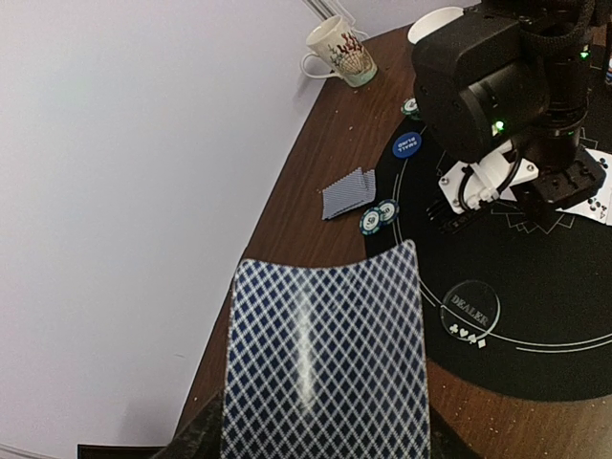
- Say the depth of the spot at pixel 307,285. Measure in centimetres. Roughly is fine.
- 10 cm.
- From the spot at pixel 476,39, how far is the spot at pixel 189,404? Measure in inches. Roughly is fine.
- 26 in.
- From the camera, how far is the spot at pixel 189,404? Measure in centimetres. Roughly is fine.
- 53 cm.
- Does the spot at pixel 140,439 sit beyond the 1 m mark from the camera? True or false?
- False.
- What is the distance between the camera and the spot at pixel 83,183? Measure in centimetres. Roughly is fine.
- 43 cm.
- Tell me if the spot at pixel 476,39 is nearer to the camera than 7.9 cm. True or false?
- False.
